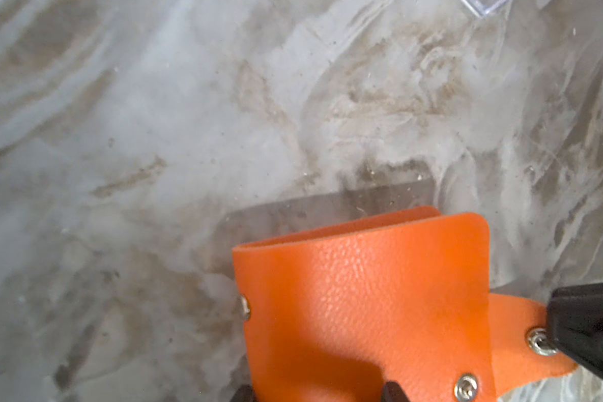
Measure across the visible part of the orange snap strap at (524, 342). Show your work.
True size ≈ 3.0 cm
Edges: (509, 295), (537, 381)
Size in the image = sqrt((537 - 509)^2 + (381 - 295)^2) = 90 px
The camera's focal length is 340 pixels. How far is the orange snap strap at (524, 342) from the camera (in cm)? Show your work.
Distance = focal length * true size / size in the image = 340 * 3.0 / 90 = 11.3 cm
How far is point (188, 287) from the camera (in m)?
0.093
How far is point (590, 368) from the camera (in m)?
0.107
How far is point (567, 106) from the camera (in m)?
0.136
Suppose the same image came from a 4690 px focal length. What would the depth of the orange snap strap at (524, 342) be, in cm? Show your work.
Distance = focal length * true size / size in the image = 4690 * 3.0 / 90 = 156.3 cm
